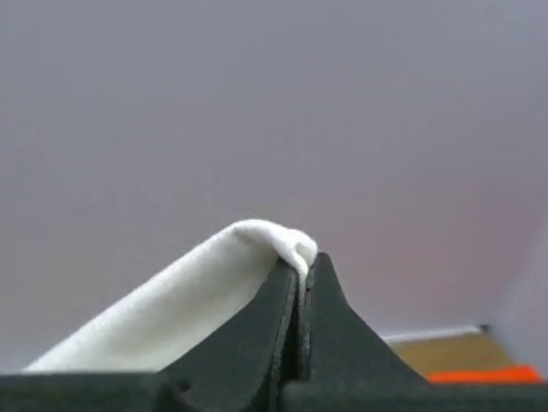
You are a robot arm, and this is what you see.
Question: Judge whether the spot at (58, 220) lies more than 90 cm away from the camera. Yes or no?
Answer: No.

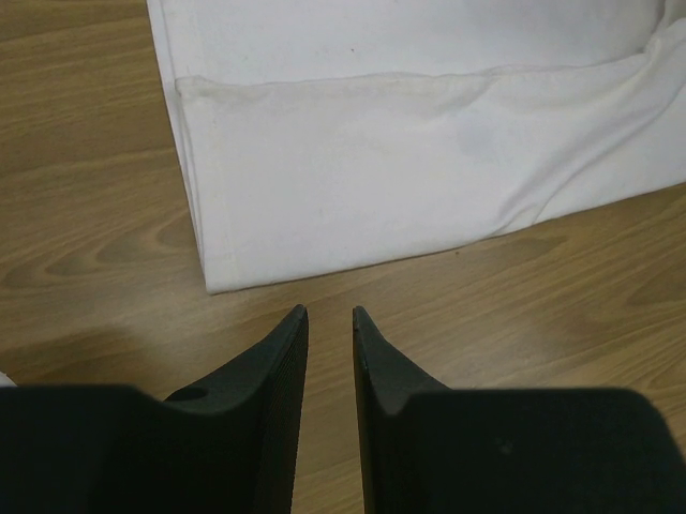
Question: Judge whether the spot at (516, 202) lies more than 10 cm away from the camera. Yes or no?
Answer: Yes.

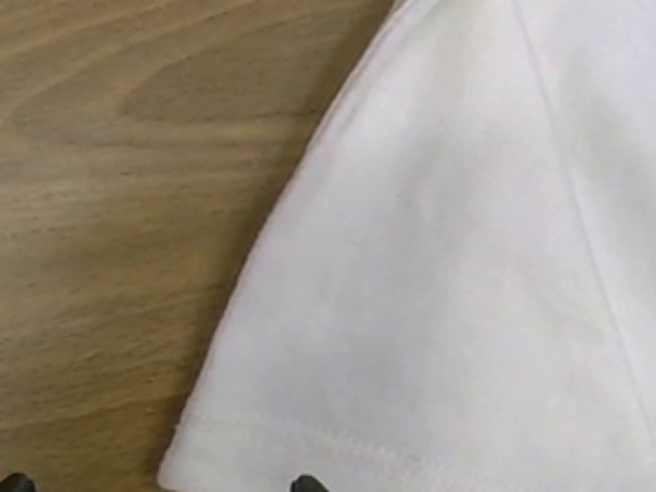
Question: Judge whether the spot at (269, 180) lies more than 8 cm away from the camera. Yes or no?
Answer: Yes.

